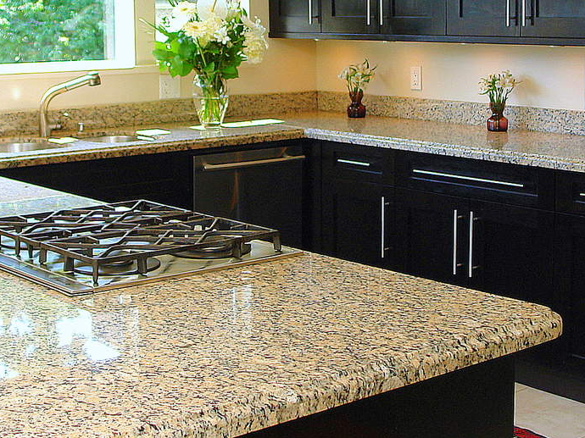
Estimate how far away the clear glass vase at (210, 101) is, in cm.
479.7
